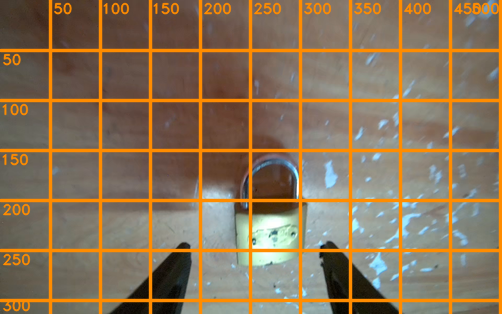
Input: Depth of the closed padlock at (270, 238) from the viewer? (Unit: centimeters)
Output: 11
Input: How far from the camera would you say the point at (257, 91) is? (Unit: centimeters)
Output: 10
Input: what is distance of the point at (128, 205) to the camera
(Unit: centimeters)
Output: 11
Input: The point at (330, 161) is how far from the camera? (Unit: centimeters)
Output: 12
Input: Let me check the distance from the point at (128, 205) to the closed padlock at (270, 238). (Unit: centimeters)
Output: 9
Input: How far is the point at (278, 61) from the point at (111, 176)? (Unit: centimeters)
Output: 11
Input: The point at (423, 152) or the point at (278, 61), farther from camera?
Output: point at (423, 152)
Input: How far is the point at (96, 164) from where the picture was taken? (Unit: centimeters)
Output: 10
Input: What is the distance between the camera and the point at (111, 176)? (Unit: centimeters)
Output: 10
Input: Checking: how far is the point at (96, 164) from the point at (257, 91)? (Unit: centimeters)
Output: 10
